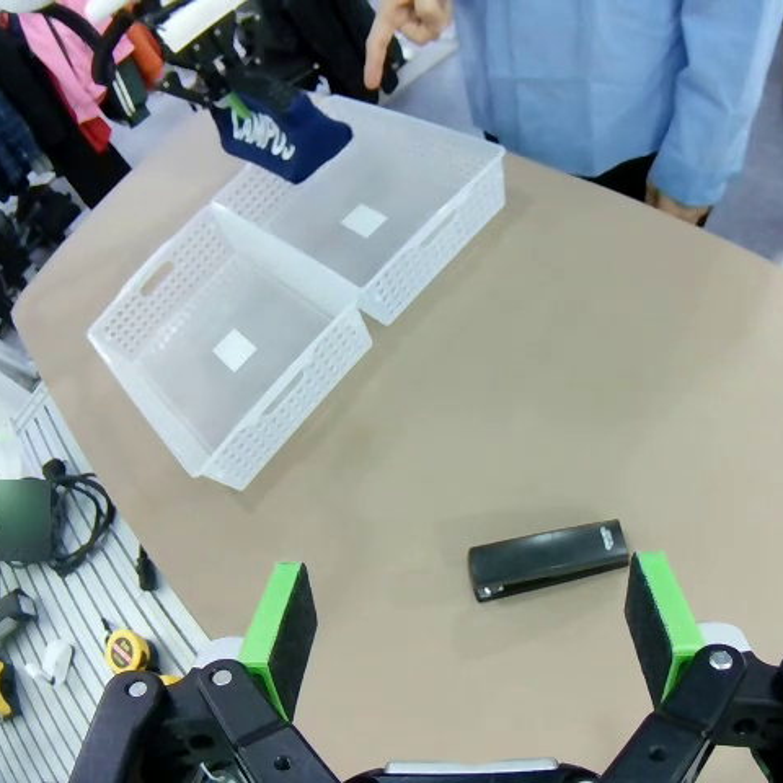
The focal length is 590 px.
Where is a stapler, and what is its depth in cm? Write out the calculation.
Location: (550, 560)
Endpoints: (470, 576), (624, 539)
Span in the image = √((624 - 470)² + (576 - 539)²) = 158 px
True span ≈ 11.2 cm
Depth = focal length × true span / span in the image = 590 × 11.2 / 158 = 41.8 cm
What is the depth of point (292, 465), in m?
0.533
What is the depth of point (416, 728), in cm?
40.4
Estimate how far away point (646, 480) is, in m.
0.452
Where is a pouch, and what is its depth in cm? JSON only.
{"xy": [283, 134], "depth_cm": 46.8}
